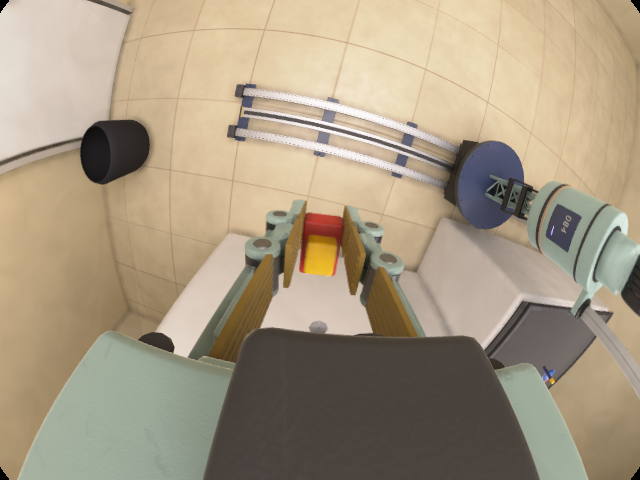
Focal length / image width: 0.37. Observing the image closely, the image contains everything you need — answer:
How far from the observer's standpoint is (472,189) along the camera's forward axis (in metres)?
1.007

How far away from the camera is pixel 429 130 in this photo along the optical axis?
1.125 metres

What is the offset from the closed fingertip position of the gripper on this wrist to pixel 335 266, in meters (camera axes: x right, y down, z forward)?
(0.012, 0.035, 0.020)

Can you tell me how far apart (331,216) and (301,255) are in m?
0.046

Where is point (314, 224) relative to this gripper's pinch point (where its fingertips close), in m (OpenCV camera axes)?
(-0.008, -0.004, 0.001)

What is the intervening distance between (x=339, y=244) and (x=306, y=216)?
0.039m

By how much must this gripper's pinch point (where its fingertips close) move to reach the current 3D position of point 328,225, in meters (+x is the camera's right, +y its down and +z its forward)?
(0.004, -0.003, 0.001)

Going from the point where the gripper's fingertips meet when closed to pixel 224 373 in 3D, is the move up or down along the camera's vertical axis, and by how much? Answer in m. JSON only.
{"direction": "down", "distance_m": 0.035}

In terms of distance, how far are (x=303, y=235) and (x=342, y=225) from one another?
1.41 inches

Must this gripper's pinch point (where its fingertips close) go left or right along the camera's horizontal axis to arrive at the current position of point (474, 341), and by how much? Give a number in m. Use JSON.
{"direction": "right", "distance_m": 0.017}

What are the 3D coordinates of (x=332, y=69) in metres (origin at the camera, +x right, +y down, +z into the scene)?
(0.065, -0.882, 1.002)

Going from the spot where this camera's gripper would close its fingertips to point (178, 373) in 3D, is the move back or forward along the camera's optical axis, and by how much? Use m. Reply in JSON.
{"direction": "back", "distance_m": 0.171}

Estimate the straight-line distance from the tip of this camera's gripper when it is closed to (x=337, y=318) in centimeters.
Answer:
83.9

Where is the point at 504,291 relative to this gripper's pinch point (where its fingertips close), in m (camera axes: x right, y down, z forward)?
(0.727, 0.214, 0.517)

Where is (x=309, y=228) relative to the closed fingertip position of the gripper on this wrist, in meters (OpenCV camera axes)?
(-0.012, 0.000, 0.002)

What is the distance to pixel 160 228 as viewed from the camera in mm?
1418

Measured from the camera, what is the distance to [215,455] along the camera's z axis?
1.1 centimetres

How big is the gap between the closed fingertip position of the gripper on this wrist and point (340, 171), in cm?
111.3

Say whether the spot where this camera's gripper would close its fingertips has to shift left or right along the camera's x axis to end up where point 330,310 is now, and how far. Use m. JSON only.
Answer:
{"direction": "right", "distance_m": 0.043}

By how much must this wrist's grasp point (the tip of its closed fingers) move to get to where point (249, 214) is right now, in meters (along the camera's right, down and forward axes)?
(-0.426, -0.143, 1.164)
